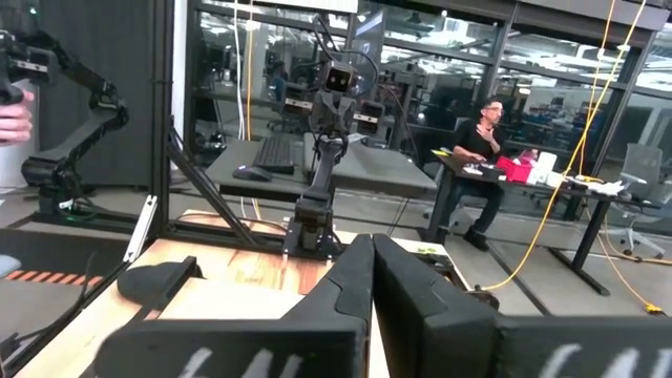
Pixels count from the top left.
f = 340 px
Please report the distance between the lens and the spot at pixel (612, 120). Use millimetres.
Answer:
Roughly 3749mm
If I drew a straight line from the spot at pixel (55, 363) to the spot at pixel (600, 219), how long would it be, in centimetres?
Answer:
Roughly 355.4cm
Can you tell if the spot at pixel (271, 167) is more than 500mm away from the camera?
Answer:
Yes
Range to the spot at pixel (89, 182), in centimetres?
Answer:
Roughly 282.7cm
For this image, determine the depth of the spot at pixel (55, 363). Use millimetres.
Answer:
Roughly 458mm
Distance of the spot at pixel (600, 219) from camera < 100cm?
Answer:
No
